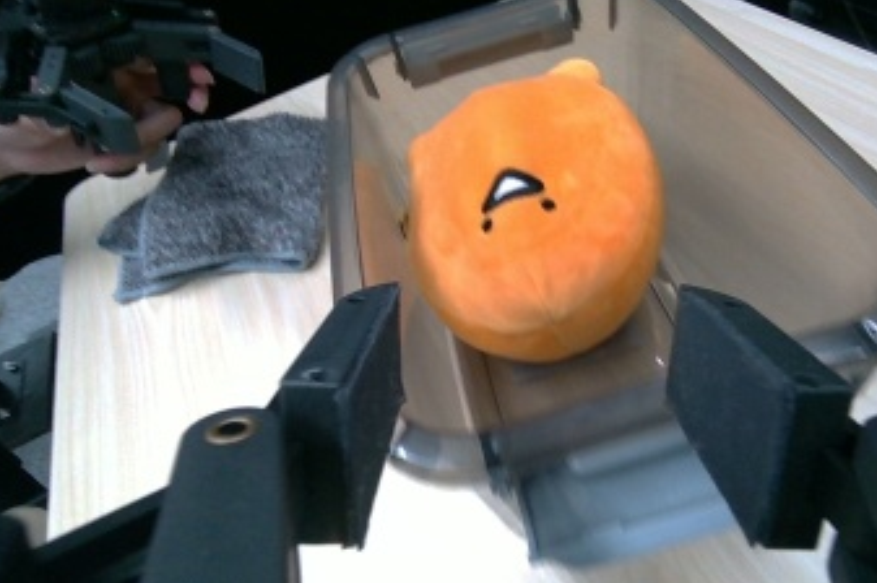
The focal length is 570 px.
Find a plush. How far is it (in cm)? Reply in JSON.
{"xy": [537, 193], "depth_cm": 22.4}
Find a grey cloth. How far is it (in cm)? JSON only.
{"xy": [227, 219], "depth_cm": 37.8}
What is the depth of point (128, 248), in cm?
39.6
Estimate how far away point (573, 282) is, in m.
0.220
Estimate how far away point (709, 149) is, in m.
0.247
